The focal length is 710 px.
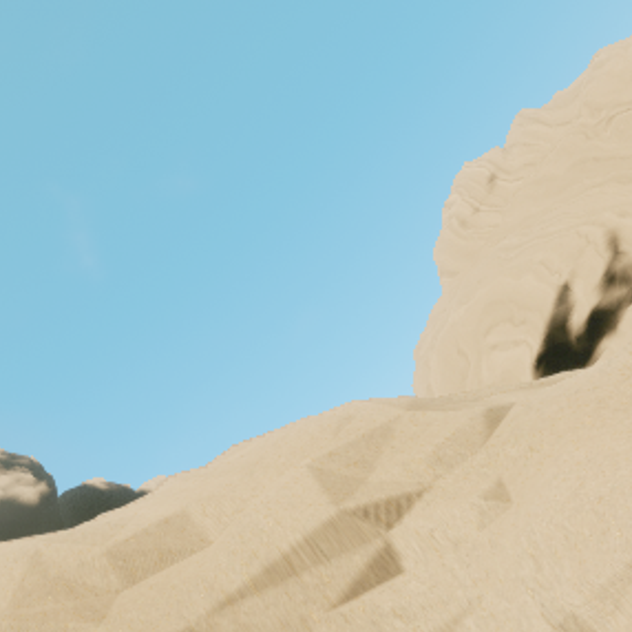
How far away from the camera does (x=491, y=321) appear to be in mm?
36825

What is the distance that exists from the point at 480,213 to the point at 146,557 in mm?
51544

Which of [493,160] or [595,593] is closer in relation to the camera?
[595,593]

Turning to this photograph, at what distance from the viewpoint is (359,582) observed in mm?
2090

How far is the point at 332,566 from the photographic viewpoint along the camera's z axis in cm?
214

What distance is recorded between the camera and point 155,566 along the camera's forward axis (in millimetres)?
2523

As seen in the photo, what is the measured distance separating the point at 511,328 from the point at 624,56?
2299 centimetres

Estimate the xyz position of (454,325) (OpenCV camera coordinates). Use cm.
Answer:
(750, 90, 3997)

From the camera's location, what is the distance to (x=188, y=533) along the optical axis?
104 inches

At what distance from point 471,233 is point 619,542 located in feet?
166

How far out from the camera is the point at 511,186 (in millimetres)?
52873

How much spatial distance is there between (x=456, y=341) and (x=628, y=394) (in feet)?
123

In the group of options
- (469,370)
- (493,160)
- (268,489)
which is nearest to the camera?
(268,489)

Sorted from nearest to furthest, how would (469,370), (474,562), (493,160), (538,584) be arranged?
(538,584) → (474,562) → (469,370) → (493,160)

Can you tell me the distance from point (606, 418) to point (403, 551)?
71cm

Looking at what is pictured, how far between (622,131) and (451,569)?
4880 centimetres

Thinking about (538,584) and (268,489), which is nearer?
(538,584)

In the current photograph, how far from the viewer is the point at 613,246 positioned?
36.2 m

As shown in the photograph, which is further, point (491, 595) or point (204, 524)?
point (204, 524)

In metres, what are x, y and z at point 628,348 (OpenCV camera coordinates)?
(0.98, 0.12, 2.31)

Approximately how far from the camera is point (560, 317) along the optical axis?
117 ft

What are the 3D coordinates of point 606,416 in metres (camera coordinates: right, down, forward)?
(0.84, 0.31, 2.10)

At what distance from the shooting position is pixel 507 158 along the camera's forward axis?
180ft
